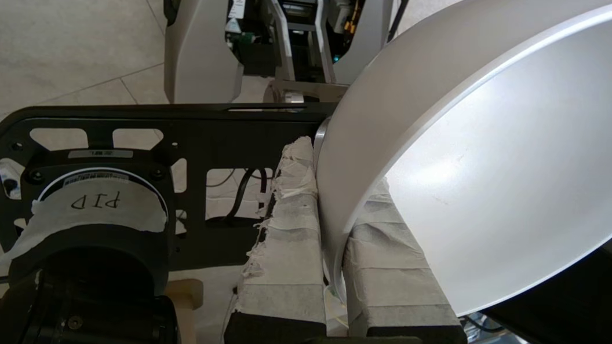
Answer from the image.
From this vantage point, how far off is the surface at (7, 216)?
Approx. 26.5 cm.

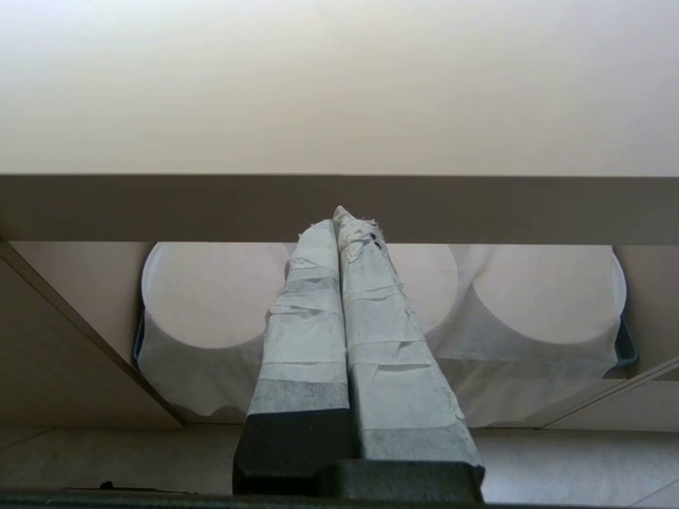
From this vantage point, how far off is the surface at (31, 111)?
Approx. 30.8 cm.

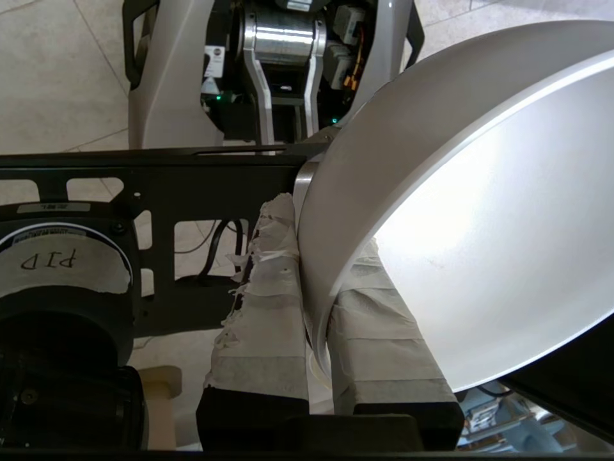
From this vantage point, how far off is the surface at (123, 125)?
Approx. 101.3 cm.

